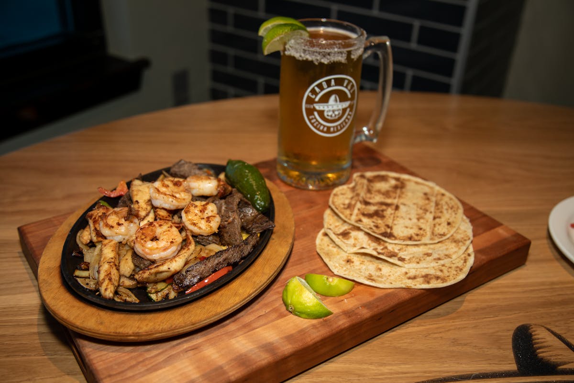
I need the width of the lime wedge near (x=303, y=300). Around 30 mm
Length of the flour tortilla near (x=389, y=270)? Around 149 mm
Which is the bigger of the two objects in reality, the lime wedge near (x=303, y=300) or the glass beer mug near (x=326, y=102)? The glass beer mug
Say how far the lime slice on mug rim near (x=275, y=22) is from the round wooden skillet holder near (x=165, y=317). Around 352 mm
